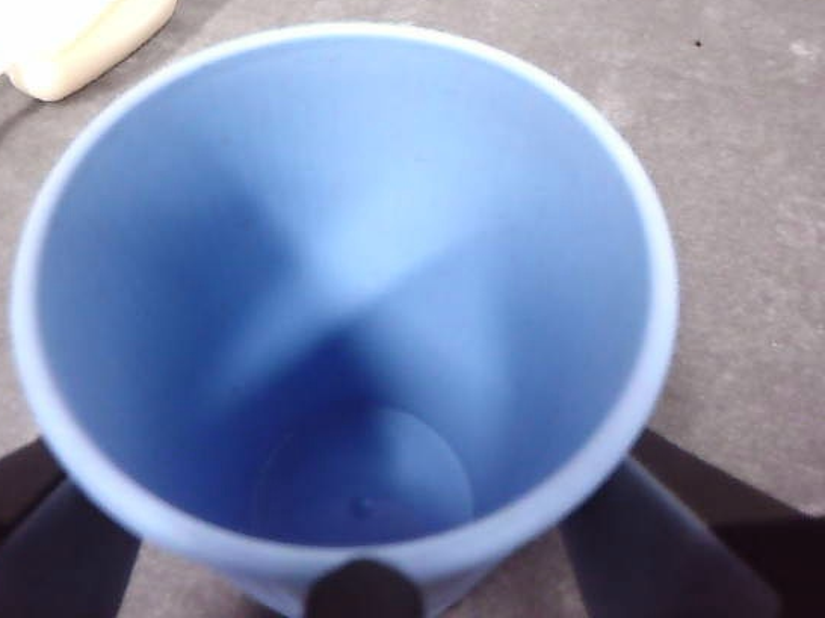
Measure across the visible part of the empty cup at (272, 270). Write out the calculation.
True size ≈ 7.9 cm
Endpoints: (61, 160), (626, 454)
Size in pixels = √((626 − 61)² + (454 − 160)²) = 637 px
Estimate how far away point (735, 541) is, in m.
0.081
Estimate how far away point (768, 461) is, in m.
0.168
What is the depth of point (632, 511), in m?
0.103
